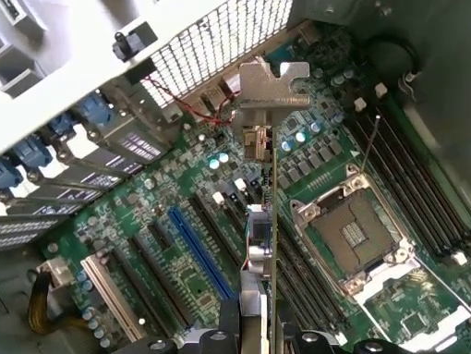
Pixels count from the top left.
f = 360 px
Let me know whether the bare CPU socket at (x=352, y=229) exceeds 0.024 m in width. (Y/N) Y.
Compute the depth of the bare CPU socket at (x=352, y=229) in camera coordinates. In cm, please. 30.2
